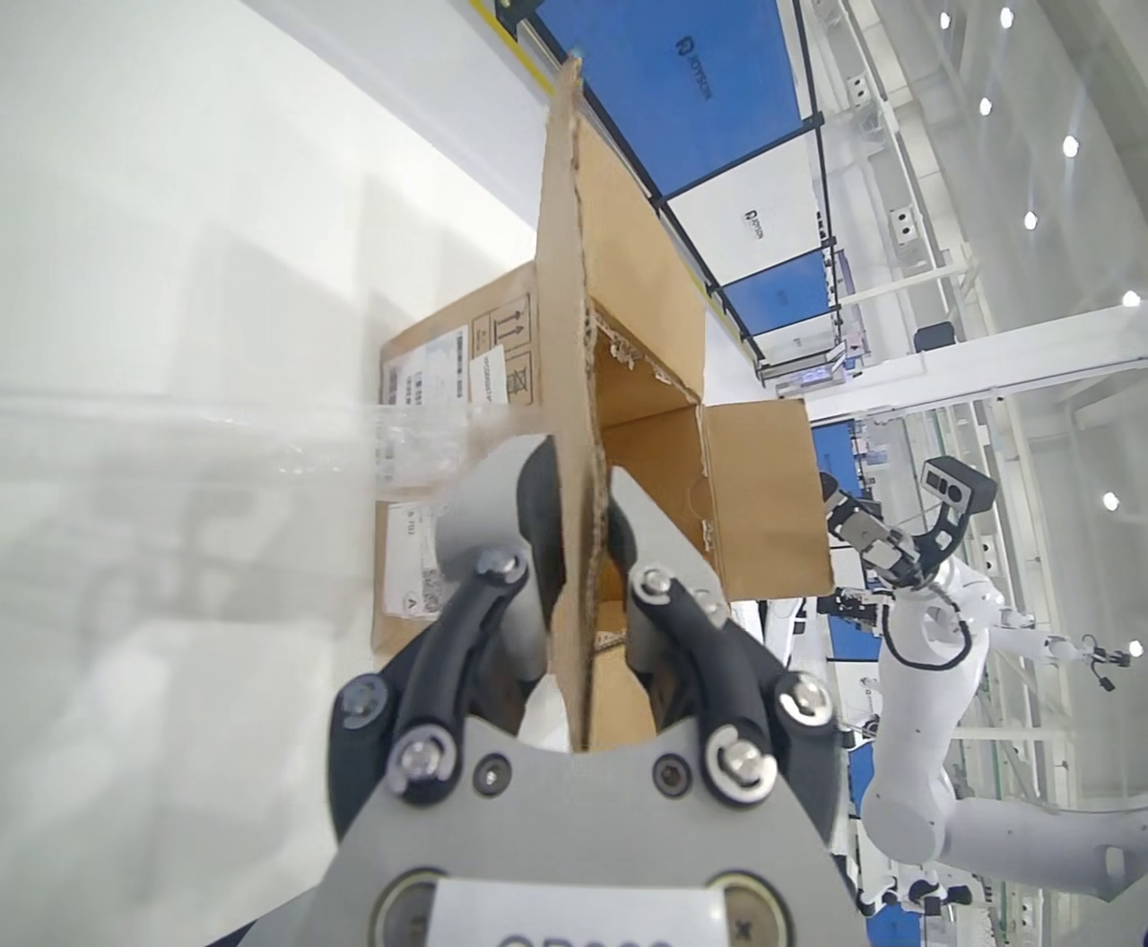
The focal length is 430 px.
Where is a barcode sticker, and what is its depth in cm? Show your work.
Location: (413, 580)
Opposite edges: (414, 502), (414, 617)
Size in the image = 617 - 502 = 115 px
Real size: about 7.3 cm
Distance from the camera = focal length * real size / size in the image = 430 * 7.3 / 115 = 27.3 cm
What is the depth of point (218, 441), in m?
0.237
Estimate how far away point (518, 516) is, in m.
0.098
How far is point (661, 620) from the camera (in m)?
0.081
